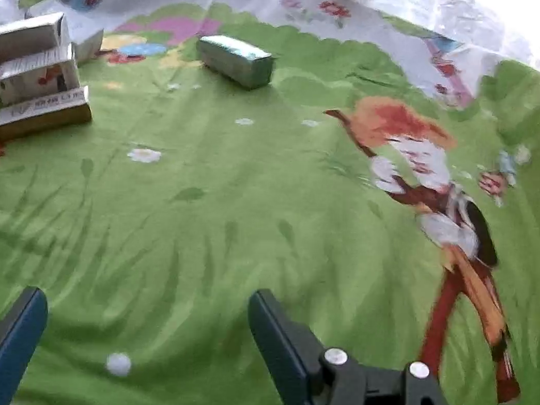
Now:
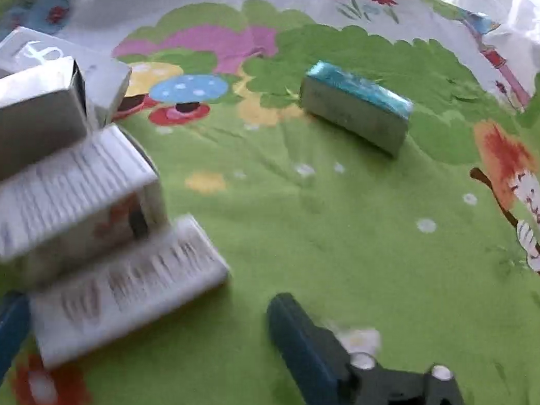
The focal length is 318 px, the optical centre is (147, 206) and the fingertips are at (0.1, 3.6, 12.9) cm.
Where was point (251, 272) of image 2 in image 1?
[106, 117]
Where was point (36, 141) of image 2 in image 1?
[33, 48]
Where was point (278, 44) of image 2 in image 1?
[218, 31]
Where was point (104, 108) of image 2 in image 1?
[76, 44]
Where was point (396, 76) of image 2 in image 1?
[302, 57]
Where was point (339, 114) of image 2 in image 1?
[215, 62]
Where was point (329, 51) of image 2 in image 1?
[253, 38]
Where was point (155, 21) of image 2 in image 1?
[150, 12]
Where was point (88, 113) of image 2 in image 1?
[61, 39]
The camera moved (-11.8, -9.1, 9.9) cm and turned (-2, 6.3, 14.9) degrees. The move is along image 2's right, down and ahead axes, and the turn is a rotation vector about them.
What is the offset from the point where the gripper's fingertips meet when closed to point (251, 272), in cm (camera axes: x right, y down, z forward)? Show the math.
In image 1: (106, 117)
Lens distortion: small
Without the rotation = (106, 117) rotated by (2, -6.3, -14.9) degrees = (46, 121)
Shift in x = 46 - 251 = -205 px
Pixels from centre = 46 - 147 = -101 px
Depth = (focal length · move right - pixels from centre · move ahead) / shift = (318 · (-11.8) - (-101) · 9.9) / (-205) = (-3752.4 - (-999.9)) / (-205) = -2752.5 / (-205) = 13.4 cm
Right of the camera ≈ 4.6 cm
Down from the camera ≈ 2.9 cm
From the fingertips = (right, down, depth) - fingertips = (4.6, 2.9, 13.4) - (0.1, 3.6, 12.9) = (4.5, -0.7, 0.5) cm
Would the fingertips close on that exact spot? maybe
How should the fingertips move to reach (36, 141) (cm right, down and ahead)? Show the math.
In image 1: (33, 48)
Lens distortion: too large to triangulate
Estimated depth ≈ 14.2 cm
Right of the camera ≈ -5.2 cm
Down from the camera ≈ -3.1 cm
From the fingertips = (right, down, depth) - fingertips = (-5.2, -3.1, 14.2) - (0.1, 3.6, 12.9) = (-5.3, -6.7, 1.3) cm
Would the fingertips close on that exact spot? no
